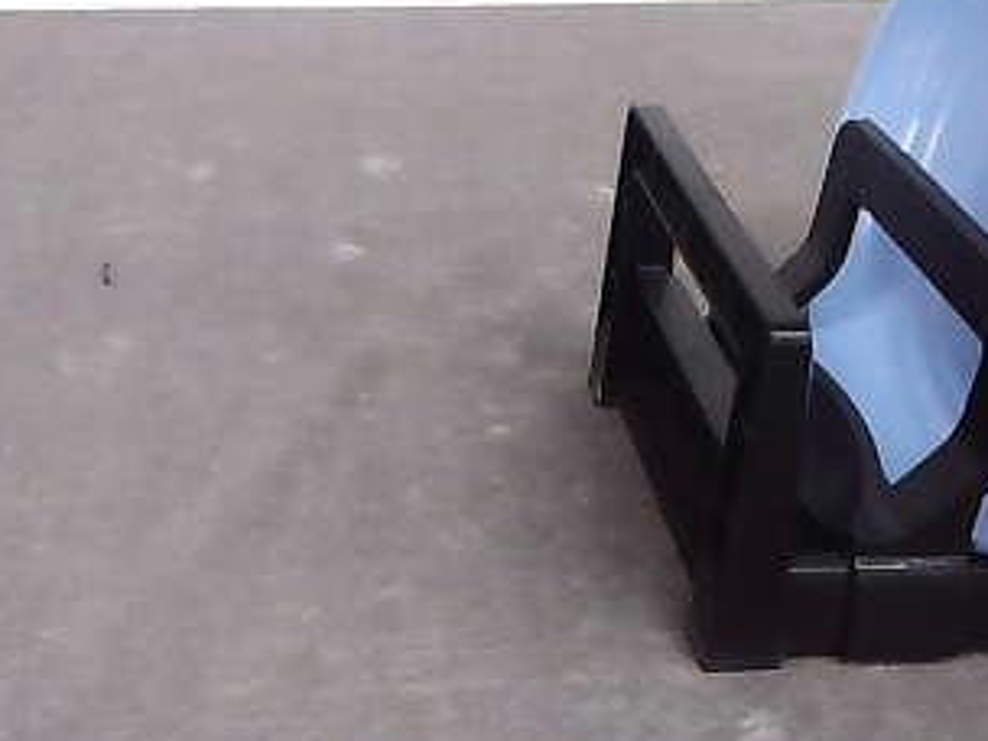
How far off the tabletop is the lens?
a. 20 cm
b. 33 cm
a. 20 cm

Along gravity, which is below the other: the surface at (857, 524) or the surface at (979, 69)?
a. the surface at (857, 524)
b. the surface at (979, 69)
a. the surface at (857, 524)

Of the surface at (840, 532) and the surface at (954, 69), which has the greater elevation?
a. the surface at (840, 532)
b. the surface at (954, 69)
b. the surface at (954, 69)

